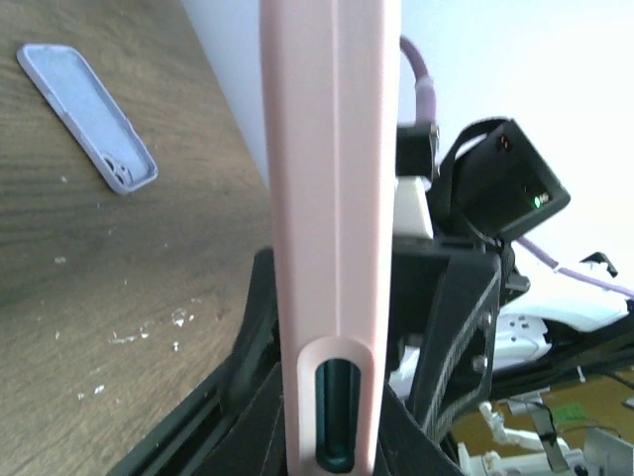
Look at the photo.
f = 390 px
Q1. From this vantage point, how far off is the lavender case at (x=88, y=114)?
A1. about 38.8 cm

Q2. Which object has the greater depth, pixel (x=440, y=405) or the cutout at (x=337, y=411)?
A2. pixel (x=440, y=405)

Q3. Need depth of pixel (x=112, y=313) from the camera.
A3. about 32.8 cm

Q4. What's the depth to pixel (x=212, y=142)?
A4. about 62.2 cm

